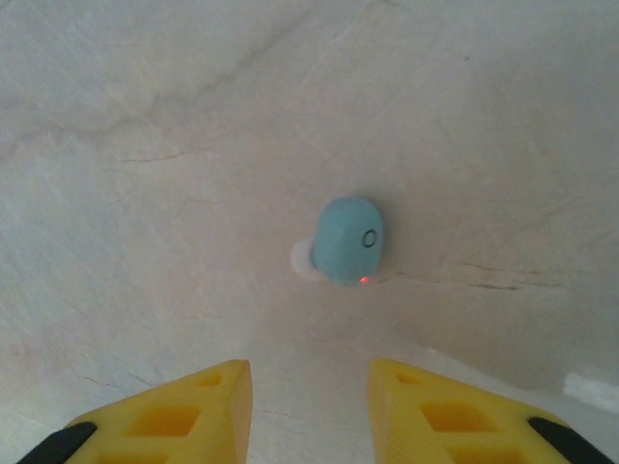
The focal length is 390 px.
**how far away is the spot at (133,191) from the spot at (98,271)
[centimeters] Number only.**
5

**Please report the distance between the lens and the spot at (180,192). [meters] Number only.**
0.13

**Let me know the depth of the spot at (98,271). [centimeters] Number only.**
16

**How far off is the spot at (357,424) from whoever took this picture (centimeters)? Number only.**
12

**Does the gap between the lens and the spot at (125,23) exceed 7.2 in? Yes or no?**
No

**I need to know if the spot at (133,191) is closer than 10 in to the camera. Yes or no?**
Yes

